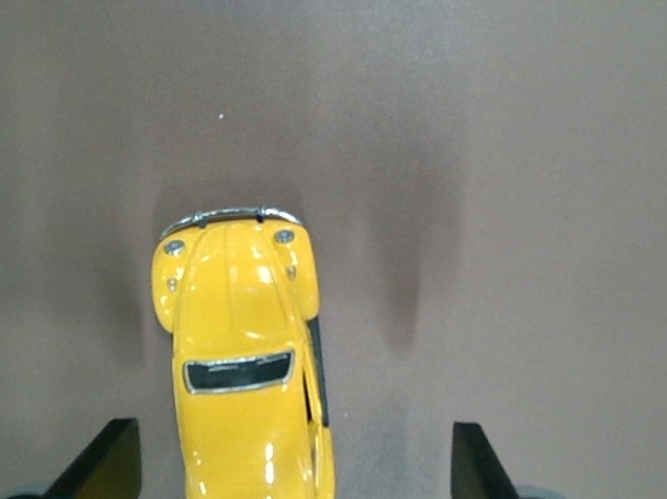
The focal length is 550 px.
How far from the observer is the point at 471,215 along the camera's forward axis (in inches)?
6.73

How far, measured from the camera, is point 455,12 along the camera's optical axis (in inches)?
6.28

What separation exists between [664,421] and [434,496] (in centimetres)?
8.4

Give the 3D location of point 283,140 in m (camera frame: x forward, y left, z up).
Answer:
(0.162, 0.015, 0.032)

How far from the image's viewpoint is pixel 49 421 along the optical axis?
0.172 metres

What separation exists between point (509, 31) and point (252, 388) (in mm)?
126

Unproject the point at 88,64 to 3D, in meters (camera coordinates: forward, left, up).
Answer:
(0.154, 0.069, 0.052)

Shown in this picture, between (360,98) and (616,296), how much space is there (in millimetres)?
106

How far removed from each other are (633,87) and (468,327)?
0.298ft

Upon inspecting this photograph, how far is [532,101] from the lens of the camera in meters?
0.166

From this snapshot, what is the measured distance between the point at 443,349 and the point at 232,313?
73 mm

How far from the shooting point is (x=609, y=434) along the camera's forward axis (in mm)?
189

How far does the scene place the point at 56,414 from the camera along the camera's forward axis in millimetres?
172

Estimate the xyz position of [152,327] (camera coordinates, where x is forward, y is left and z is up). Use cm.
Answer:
(17.0, 5.5, -2.4)

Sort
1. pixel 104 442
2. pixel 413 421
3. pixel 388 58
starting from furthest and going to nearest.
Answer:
pixel 413 421 > pixel 388 58 > pixel 104 442

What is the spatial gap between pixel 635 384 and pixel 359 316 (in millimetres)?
98

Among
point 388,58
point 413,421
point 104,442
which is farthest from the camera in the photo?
point 413,421

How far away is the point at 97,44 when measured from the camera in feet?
0.503

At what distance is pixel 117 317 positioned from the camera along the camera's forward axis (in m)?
0.168

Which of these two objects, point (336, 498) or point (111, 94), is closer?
point (111, 94)

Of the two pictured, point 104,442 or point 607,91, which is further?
point 607,91

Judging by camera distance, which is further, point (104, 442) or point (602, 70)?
point (602, 70)

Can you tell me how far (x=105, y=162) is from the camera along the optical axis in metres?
0.159
